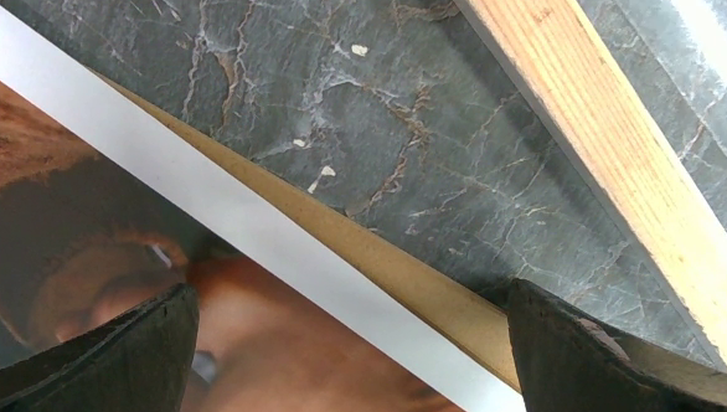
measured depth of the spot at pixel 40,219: 0.144 m
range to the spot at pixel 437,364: 0.156 m
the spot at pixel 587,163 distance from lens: 0.120 m
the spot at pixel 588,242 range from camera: 0.146 m
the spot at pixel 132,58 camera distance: 0.132 m
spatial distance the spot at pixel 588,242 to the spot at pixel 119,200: 0.127 m
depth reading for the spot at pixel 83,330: 0.157 m
